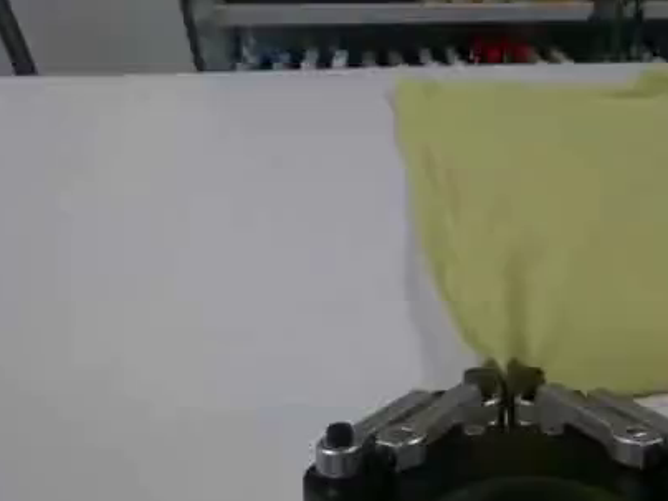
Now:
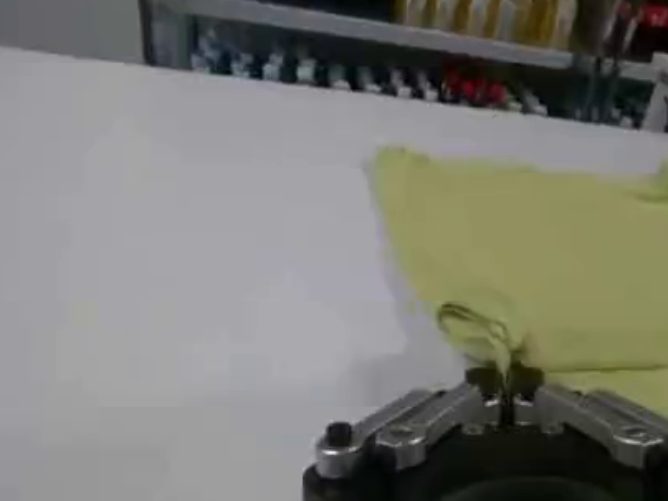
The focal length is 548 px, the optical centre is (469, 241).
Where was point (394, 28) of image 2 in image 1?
[416, 8]
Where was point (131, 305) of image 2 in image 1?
[221, 246]
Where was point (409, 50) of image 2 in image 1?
[434, 27]
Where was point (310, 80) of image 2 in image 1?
[342, 67]
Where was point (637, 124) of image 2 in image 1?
[667, 61]
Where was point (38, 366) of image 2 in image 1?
[165, 290]
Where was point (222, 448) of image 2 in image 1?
[301, 330]
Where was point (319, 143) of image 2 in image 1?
[353, 113]
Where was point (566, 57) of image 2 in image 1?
[587, 7]
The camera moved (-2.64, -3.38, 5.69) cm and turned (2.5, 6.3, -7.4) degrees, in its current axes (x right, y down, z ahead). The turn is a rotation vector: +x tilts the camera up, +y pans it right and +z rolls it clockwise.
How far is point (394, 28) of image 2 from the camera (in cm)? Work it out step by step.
In image 1: (416, 8)
Lens distortion: small
With the camera's turn undone = (416, 8) rotated by (-2.5, -6.3, 7.4) degrees = (385, 24)
Parallax in x = 385 - 394 = -9 px, too small to triangulate
Depth by eye ≈ 117.2 cm
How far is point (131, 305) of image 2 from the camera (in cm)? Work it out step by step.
In image 1: (221, 246)
Lens distortion: small
With the camera's turn undone = (221, 246) rotated by (-2.5, -6.3, 7.4) degrees = (144, 233)
Parallax in y = 233 - 305 = -72 px
Pixels from centre = 233 - 241 = -8 px
Depth = (focal length * move down - pixels from centre * move ahead) / parallax = (548 * (-3.38) - (-8) * 5.69) / (-72) = (-1852.24 - (-45.52)) / (-72) = -1806.72 / (-72) = 25.1 cm
